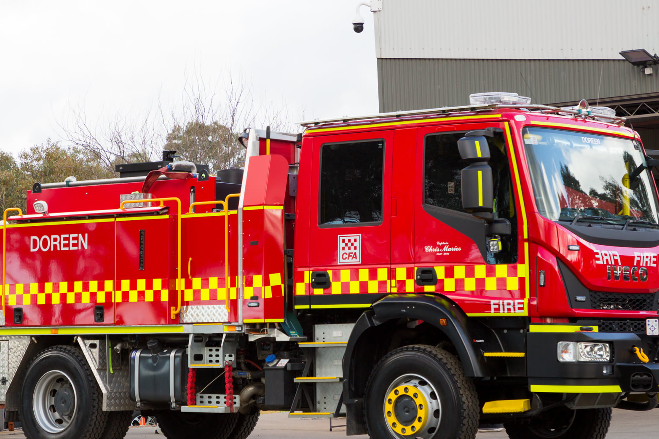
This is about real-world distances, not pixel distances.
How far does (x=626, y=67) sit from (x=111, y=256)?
34.2 feet

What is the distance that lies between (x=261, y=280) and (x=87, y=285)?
2197mm

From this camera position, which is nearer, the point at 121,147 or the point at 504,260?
the point at 504,260

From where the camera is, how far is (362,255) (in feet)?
30.8

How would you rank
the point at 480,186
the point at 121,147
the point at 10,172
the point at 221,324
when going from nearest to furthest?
the point at 480,186 < the point at 221,324 < the point at 121,147 < the point at 10,172

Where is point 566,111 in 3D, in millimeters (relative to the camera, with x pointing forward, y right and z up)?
(9439, 2068, 943)

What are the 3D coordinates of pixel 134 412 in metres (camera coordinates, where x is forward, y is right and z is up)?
(11.33, -2.06, -2.03)

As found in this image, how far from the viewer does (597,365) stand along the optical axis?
8.42 meters

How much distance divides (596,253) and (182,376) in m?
4.31

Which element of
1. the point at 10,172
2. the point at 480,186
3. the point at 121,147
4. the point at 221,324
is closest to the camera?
the point at 480,186

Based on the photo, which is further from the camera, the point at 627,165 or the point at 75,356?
the point at 75,356

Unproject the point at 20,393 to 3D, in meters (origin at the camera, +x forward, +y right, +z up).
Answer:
(11.72, -3.38, -1.90)

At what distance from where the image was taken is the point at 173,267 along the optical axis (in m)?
10.6

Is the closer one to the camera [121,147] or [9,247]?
[9,247]

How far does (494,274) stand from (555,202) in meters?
0.77

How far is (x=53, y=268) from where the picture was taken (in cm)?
1143

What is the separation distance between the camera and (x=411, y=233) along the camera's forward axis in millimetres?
9154

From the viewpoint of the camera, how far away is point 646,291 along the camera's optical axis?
29.4ft

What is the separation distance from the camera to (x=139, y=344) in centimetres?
1114

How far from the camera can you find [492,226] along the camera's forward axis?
870 cm

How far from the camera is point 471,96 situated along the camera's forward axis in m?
9.35

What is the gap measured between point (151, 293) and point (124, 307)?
38 cm

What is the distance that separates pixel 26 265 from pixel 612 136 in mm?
6241
